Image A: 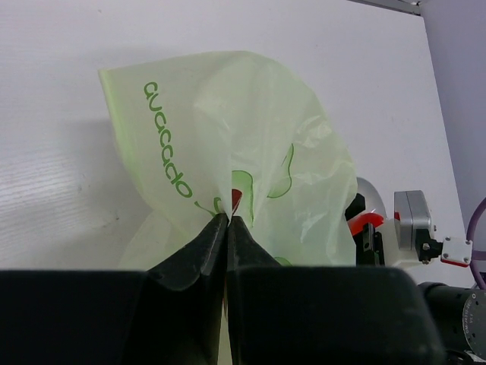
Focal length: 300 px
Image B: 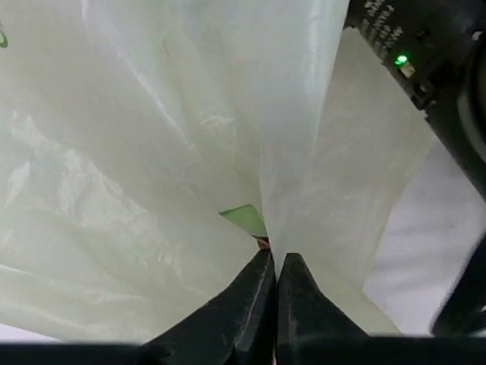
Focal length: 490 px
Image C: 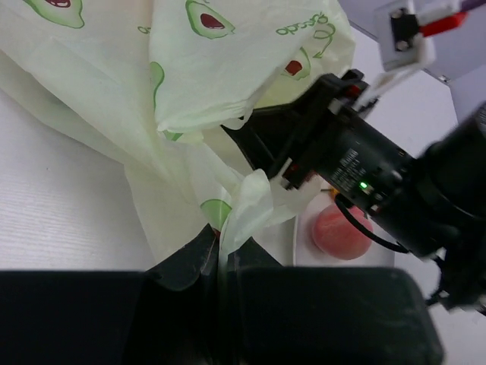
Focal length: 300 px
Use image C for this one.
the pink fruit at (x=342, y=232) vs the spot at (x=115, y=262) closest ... spot at (x=115, y=262)
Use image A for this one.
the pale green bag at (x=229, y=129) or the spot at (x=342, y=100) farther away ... spot at (x=342, y=100)
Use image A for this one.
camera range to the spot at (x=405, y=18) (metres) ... 0.70
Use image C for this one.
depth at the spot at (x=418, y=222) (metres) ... 0.20
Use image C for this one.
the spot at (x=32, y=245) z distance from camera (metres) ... 0.26
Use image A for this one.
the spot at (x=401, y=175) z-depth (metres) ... 0.60
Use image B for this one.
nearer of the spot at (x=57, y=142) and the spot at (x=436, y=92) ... spot at (x=436, y=92)
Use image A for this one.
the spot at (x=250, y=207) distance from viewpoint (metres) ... 0.16
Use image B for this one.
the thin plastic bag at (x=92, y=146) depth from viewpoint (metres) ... 0.28
